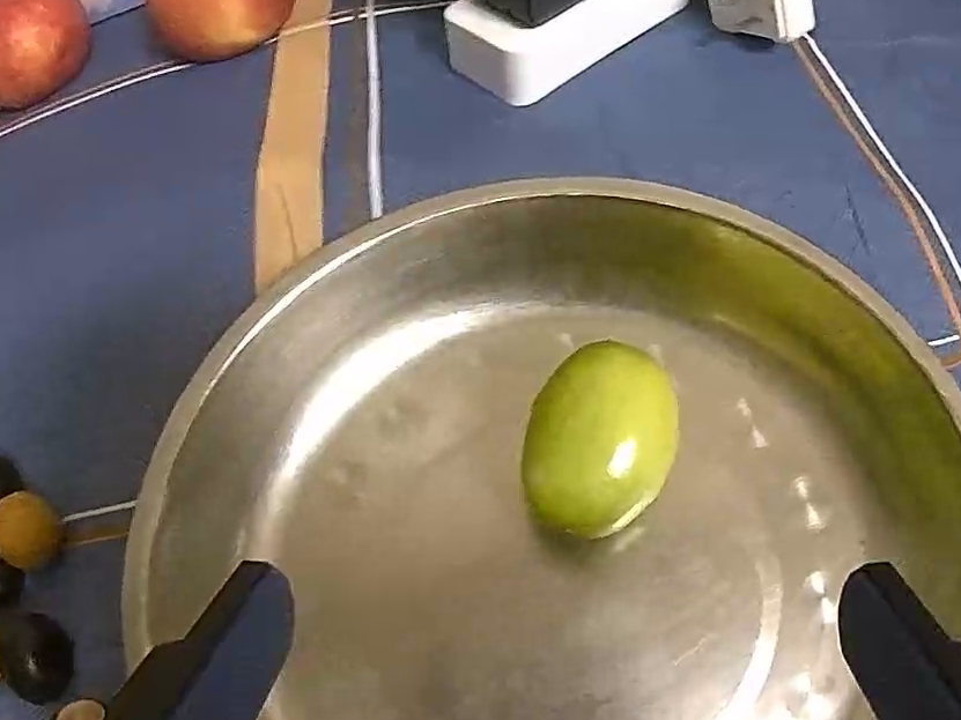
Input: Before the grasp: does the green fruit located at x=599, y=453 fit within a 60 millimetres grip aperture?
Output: Yes
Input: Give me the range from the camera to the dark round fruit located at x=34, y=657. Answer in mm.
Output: 156 millimetres
